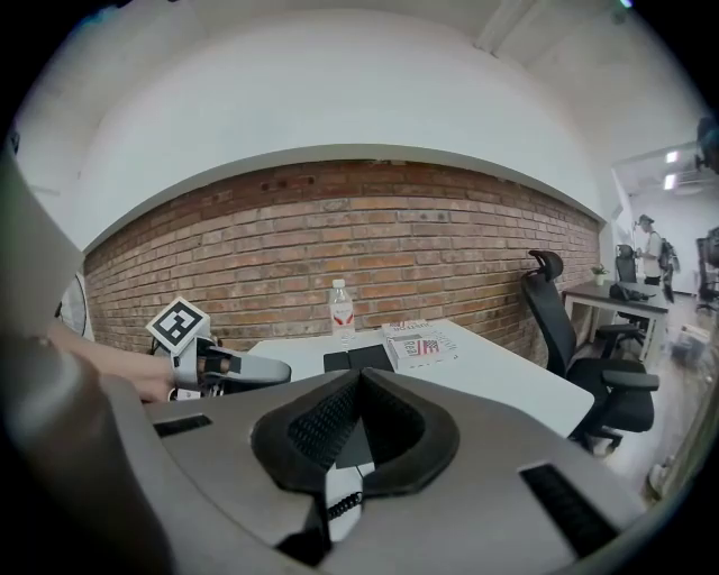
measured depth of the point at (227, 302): 61.4 cm.
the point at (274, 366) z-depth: 19.6 cm.
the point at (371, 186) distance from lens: 63.0 cm.
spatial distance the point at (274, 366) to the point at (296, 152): 64.3 cm.
